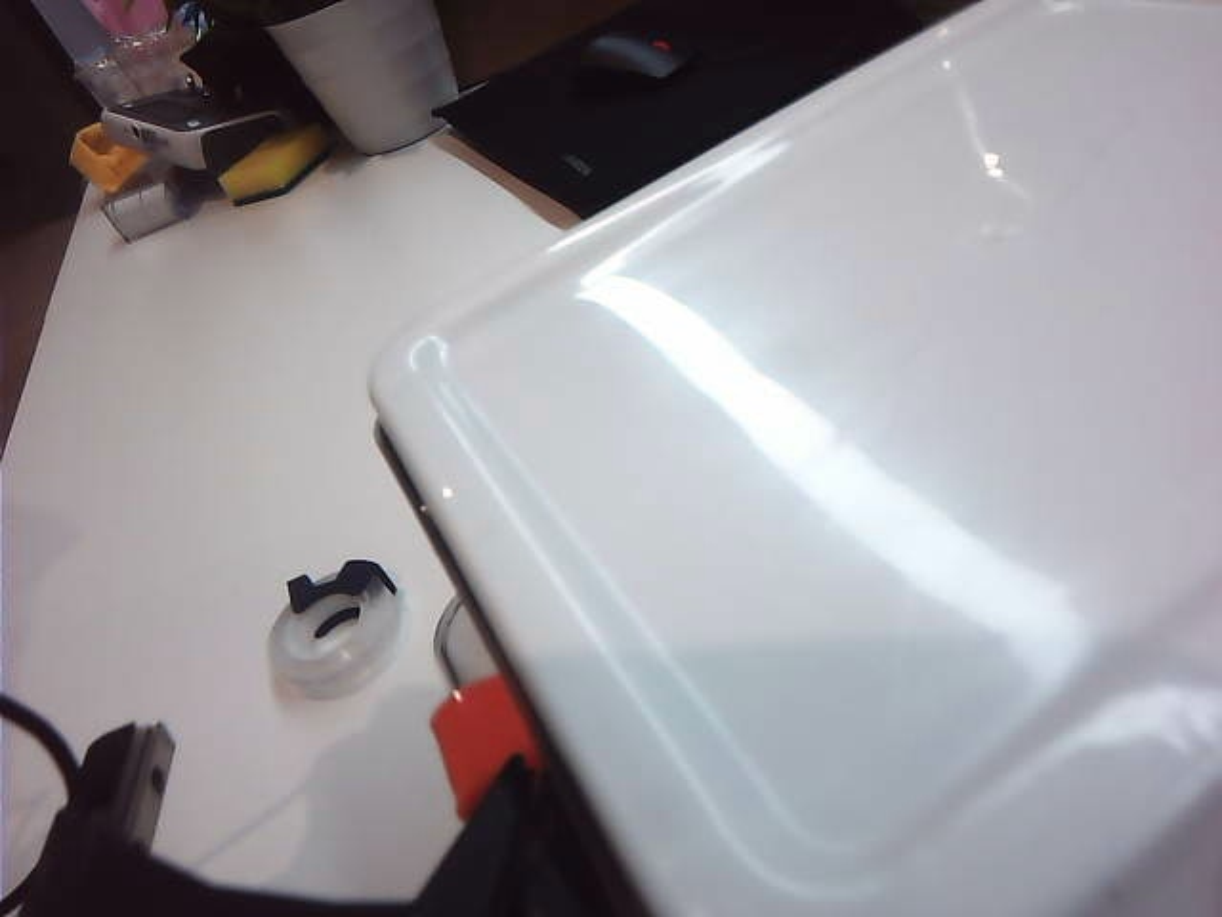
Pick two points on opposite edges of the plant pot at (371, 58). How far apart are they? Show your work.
Physical span ≈ 13.3 cm
Opposite edges: (314, 93), (445, 47)
Span in the image = √((445 − 314)² + (93 − 47)²) = 139 px
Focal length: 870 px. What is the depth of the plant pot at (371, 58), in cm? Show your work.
Depth = focal length × physical span / span in the image = 870 × 13.3 / 139 = 83.2 cm
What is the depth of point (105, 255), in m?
0.909
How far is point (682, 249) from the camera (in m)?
0.143
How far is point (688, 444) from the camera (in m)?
0.111
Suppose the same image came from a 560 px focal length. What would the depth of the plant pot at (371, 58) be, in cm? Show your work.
Depth = focal length × physical span / span in the image = 560 × 13.3 / 139 = 53.6 cm
